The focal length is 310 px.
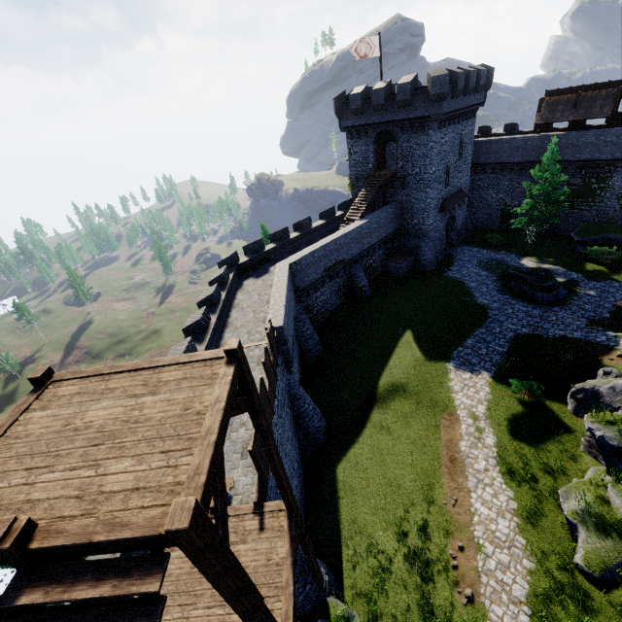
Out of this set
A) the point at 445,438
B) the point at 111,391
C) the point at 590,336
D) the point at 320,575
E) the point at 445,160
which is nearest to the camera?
the point at 111,391

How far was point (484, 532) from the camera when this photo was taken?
512 inches

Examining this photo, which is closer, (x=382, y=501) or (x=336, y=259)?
(x=382, y=501)

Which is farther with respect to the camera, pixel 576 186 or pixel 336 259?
pixel 576 186

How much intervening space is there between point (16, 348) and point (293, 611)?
103 meters

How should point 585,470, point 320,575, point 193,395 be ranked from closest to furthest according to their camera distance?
point 193,395, point 320,575, point 585,470

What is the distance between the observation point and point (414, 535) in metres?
14.1

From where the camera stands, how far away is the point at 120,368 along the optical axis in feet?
20.0

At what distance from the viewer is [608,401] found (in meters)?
15.2

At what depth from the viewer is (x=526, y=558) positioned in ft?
39.4

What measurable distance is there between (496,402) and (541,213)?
2232 centimetres

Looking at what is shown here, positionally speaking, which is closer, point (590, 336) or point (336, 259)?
point (590, 336)

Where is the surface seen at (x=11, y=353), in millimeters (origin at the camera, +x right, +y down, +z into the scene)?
(-73570, 10374, 76312)

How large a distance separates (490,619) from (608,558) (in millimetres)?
4862

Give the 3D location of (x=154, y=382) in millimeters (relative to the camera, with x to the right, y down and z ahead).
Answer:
(-2866, 1305, 5680)

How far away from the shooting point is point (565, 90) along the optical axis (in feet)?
104

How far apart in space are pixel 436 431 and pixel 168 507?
17.6 m

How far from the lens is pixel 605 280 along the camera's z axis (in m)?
26.6

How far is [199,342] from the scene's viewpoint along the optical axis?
1627 cm

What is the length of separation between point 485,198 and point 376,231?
19.6 meters

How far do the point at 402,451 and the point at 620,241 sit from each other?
2945cm

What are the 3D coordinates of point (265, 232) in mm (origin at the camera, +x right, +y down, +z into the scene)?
(-6294, -10896, 43312)

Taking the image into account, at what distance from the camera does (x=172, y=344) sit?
67250 mm
